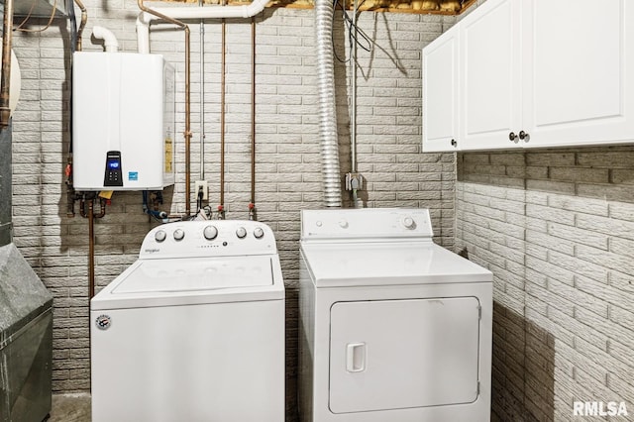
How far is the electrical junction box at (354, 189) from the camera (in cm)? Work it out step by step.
Opposite edges: (355, 172), (355, 207)
Real size: about 23.3 cm
Size in the image = 207 - 172 = 35 px
Focal length: about 450 px
Depth = focal length * real size / size in the image = 450 * 23.3 / 35 = 299.6 cm
